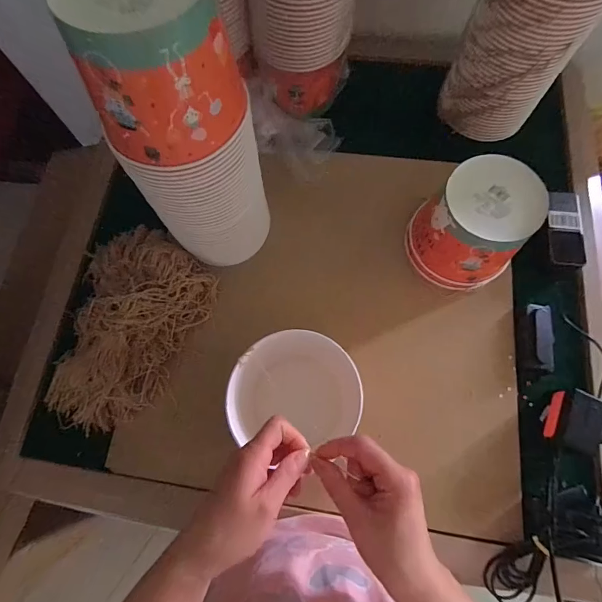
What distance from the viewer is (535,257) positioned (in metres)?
0.628

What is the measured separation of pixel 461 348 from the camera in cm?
61.9

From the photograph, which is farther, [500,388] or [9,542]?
[9,542]

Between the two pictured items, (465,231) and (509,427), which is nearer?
(465,231)

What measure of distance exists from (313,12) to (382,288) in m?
0.442

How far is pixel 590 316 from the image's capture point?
61.3cm

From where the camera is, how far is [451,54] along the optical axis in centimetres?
70.2

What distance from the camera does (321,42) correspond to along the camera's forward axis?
1.884 feet

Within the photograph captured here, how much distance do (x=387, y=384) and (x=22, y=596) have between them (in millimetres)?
930

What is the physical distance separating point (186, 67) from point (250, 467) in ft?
1.067

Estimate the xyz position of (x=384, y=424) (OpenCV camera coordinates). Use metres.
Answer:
(0.131, 0.193, 0.621)

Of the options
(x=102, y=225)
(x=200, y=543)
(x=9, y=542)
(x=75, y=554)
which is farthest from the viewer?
(x=75, y=554)

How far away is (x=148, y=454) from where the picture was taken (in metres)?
0.601

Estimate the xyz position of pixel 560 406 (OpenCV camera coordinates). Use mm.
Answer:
(357, 143, 549)

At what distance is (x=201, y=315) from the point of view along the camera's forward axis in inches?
24.71

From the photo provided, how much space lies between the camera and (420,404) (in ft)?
2.022

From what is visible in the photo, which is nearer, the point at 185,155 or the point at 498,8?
the point at 185,155

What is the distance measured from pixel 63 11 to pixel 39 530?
103.7 cm

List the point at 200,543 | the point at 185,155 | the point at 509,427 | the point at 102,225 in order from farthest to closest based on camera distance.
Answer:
the point at 102,225 → the point at 509,427 → the point at 185,155 → the point at 200,543

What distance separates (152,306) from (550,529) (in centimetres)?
61.0

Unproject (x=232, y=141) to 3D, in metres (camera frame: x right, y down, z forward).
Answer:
(-0.086, -0.201, 0.464)

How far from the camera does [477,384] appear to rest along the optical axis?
59.6 cm

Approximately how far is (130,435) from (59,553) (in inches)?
23.78
